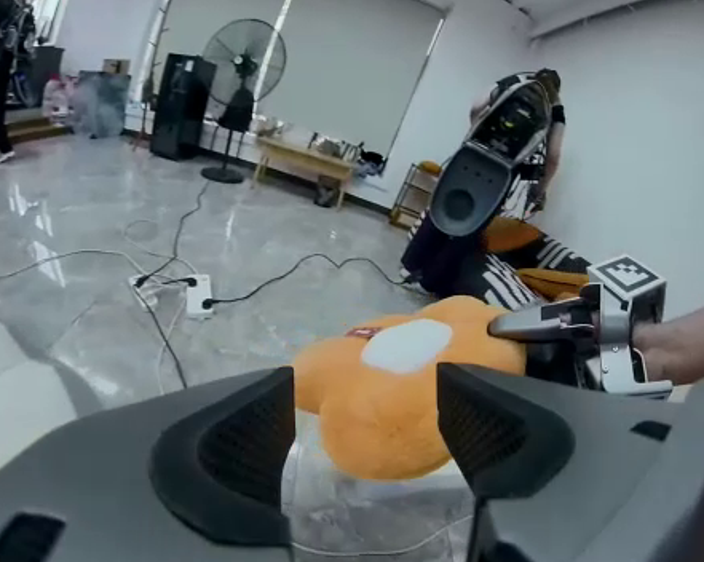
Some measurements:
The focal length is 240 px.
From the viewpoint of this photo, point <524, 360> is 21cm away.
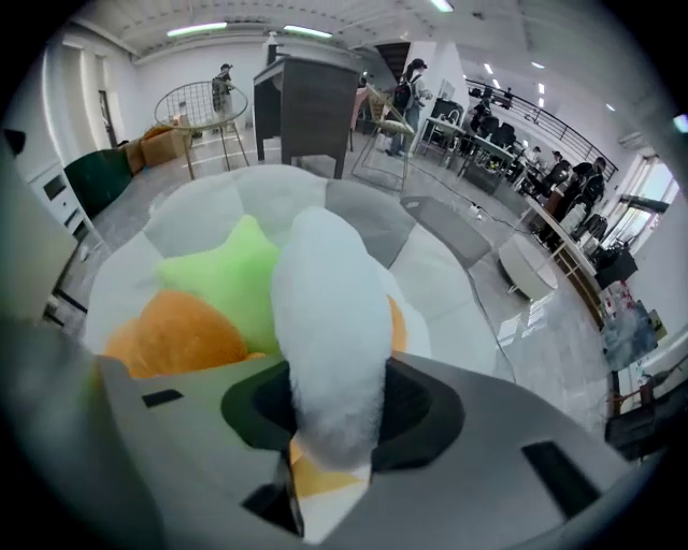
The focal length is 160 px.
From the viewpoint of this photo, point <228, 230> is 32cm away.
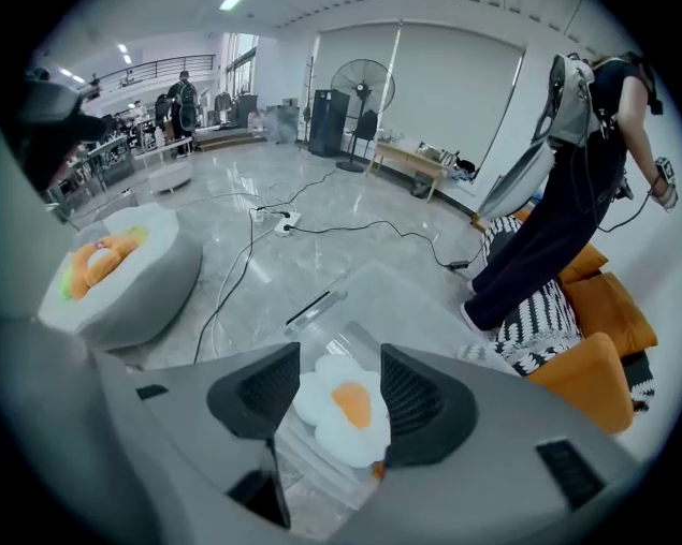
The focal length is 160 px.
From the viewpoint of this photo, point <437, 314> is 37cm away.
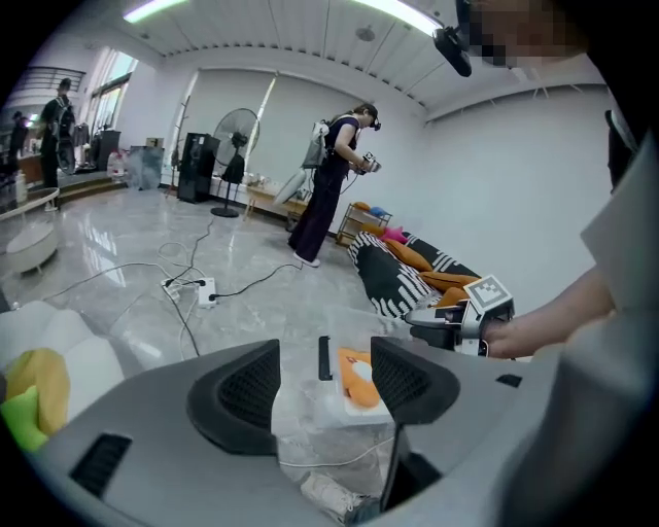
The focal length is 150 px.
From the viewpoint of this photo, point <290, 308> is 93cm away.
